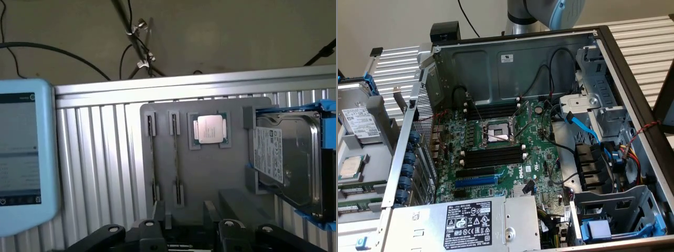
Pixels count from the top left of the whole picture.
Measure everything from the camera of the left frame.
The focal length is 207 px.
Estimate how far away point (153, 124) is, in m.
0.303
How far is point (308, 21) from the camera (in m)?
1.180
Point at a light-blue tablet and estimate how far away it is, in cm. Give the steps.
Location: (23, 152)
Edges: (30, 79), (30, 228)
Apparent size = 228 − 79 = 149 px
Physical size ≈ 21.8 cm
Depth = focal length × physical size ÷ apparent size = 207 × 21.8 ÷ 149 = 30.3 cm
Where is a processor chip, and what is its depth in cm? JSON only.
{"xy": [210, 129], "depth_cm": 31.1}
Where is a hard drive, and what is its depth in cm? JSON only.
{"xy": [291, 163], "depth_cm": 21.2}
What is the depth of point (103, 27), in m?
1.178
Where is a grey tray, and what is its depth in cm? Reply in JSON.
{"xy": [210, 174], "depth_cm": 32.8}
